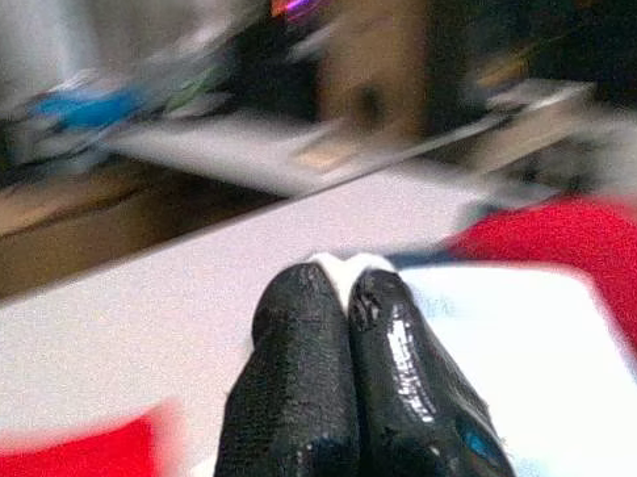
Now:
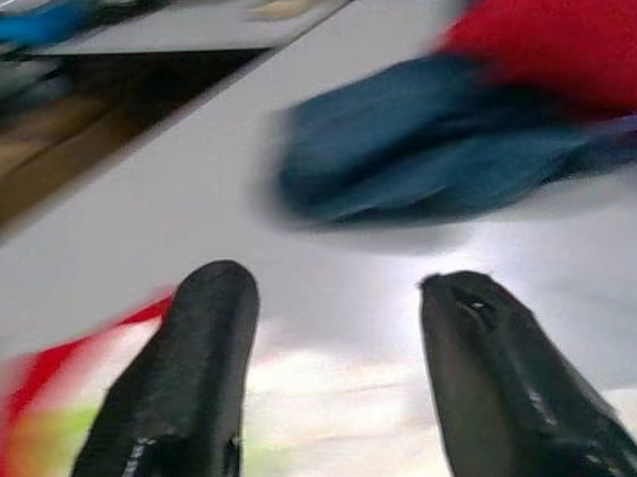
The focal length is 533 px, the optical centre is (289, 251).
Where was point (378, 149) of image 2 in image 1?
hidden
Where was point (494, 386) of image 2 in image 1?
on the gripper
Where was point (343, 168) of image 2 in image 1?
hidden
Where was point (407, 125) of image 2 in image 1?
hidden
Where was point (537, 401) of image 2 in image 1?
on the gripper
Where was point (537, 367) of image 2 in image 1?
on the gripper
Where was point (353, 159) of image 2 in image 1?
hidden
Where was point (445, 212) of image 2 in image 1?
hidden
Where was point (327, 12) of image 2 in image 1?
[355, 175]
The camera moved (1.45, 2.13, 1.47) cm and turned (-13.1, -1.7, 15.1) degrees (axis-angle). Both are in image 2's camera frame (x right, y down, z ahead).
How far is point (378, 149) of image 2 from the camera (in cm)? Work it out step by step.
Match in image 1: hidden, so can't triangulate
Estimated depth ≈ 42.7 cm
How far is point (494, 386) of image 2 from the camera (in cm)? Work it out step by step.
Match in image 1: it moves with the camera, so can't triangulate
Estimated depth ≈ 6.7 cm
